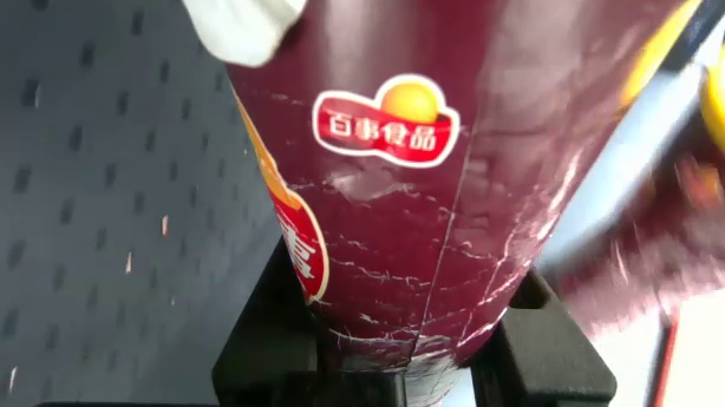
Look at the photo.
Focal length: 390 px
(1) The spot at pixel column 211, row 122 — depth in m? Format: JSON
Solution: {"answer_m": 0.214}
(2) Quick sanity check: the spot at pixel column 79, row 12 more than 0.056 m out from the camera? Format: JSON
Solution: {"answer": true}
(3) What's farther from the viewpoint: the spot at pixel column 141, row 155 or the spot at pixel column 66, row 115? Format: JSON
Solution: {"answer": "spot at pixel column 141, row 155"}
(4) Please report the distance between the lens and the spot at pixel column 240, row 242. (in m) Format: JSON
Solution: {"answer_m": 0.284}
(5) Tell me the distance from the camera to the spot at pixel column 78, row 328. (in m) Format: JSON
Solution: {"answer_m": 0.195}
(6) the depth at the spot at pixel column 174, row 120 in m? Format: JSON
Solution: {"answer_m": 0.193}
